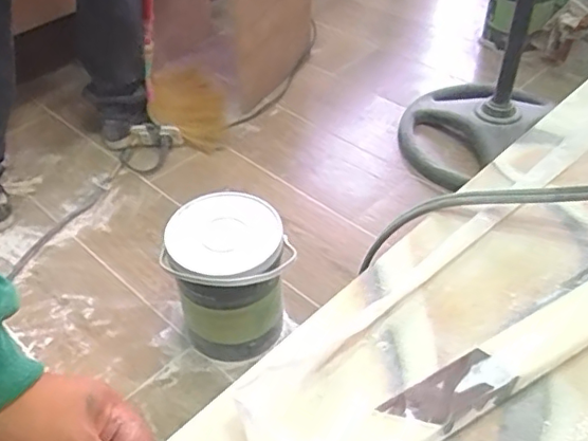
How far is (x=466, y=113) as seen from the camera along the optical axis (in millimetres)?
1384

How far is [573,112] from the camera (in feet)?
2.273

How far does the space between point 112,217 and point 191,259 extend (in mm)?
470

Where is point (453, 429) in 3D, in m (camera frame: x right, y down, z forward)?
(0.105, 0.139, 0.412)

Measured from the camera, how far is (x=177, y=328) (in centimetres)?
102.3

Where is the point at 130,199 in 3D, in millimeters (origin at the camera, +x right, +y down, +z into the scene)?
(-341, -44, 1262)

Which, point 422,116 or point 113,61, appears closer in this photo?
point 113,61

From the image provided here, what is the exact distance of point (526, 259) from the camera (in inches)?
20.79

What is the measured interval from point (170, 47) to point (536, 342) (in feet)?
5.289

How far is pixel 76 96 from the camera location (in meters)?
1.517

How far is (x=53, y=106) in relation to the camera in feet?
4.998

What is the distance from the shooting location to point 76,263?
1.144 meters

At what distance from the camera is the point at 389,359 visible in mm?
465

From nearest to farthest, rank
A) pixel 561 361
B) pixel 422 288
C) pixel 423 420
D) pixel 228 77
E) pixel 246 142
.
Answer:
pixel 423 420 < pixel 561 361 < pixel 422 288 < pixel 246 142 < pixel 228 77

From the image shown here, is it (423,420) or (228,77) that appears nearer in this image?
(423,420)

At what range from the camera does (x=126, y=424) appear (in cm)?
40.7

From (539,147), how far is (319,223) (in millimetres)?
626

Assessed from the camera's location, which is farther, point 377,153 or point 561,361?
point 377,153

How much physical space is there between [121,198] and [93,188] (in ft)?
0.236

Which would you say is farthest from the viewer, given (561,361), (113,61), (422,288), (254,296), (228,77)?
(228,77)

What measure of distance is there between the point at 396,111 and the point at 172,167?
560mm

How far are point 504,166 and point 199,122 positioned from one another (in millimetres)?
961

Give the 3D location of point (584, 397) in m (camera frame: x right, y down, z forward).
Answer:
(0.204, 0.124, 0.441)
